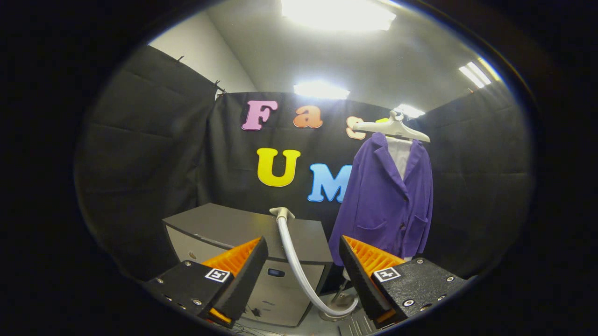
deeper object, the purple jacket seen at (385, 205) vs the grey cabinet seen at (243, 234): The purple jacket.
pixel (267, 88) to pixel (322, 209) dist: 116in.
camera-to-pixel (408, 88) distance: 76in.
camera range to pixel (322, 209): 44in.
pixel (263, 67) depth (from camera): 75in.
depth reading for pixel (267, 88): 105in.
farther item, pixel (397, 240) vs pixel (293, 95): Pixel (293, 95).
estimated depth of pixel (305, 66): 75in.
